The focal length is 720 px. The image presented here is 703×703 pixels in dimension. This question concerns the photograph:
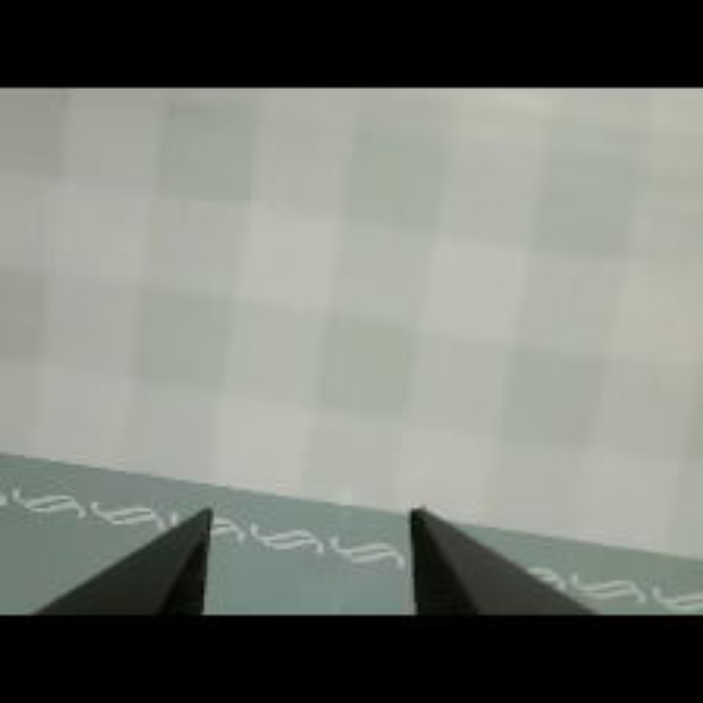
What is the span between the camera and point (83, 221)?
0.319 m

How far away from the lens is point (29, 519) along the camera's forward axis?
32.9 cm

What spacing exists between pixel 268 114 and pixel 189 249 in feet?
0.221

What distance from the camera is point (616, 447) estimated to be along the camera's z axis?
322mm

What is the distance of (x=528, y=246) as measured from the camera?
31.6 centimetres

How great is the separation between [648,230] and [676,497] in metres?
0.119

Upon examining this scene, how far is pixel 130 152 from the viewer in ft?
1.035

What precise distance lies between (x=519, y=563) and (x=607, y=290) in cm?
12.8

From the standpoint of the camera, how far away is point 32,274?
32.1cm

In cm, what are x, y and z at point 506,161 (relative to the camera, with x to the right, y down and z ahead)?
(8.7, -10.0, 31.2)

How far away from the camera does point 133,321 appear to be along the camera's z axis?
12.67 inches

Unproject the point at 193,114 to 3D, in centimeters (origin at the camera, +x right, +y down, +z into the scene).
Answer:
(-4.9, -12.0, 31.3)

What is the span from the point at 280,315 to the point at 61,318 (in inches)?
3.88

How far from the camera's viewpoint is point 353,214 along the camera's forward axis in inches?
12.42

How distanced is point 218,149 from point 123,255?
0.062 meters

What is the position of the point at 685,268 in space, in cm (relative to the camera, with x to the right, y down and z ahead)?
(16.6, -5.4, 31.6)

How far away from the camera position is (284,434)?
32.4 cm

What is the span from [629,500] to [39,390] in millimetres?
270
